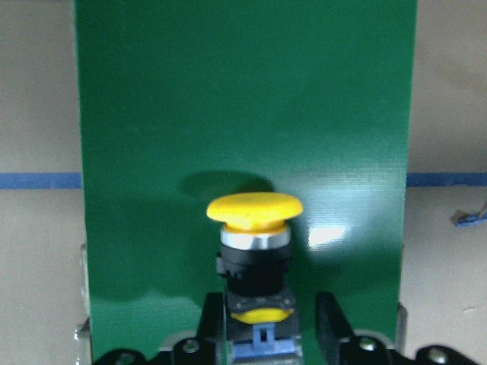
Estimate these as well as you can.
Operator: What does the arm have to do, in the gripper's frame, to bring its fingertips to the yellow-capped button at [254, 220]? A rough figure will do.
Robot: 1 cm left, 5 cm up, 2 cm back
